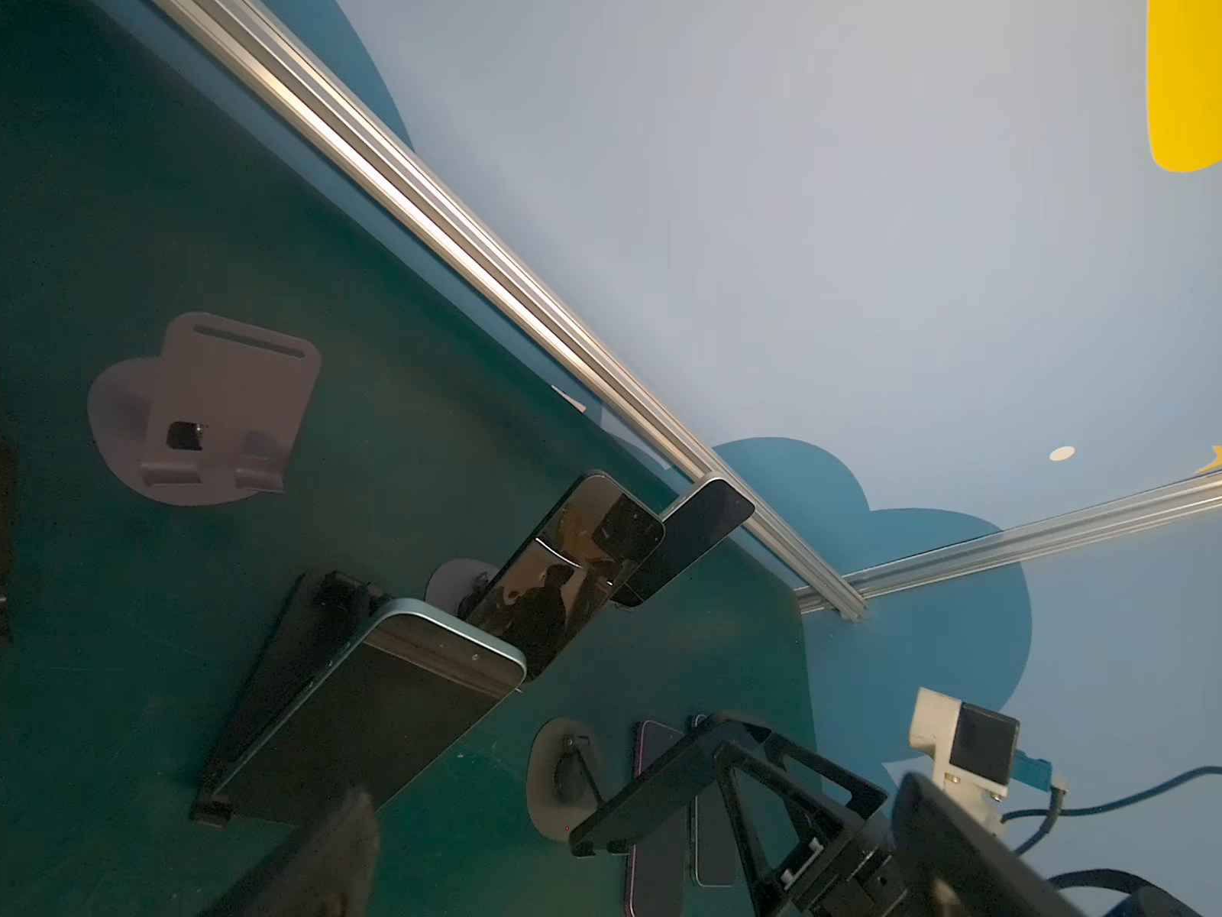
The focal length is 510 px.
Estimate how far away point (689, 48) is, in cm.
33.0
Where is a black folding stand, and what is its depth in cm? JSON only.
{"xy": [268, 674], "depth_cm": 27.5}
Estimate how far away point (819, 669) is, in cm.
84.3
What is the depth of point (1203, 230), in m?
0.407
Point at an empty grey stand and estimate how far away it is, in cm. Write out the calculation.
Location: (219, 405)
Endpoints: (94, 382), (295, 438)
Size in the image = √((295 − 94)² + (438 − 382)²) = 209 px
Physical size ≈ 10.3 cm
Depth = focal length × physical size / size in the image = 510 × 10.3 / 209 = 25.1 cm
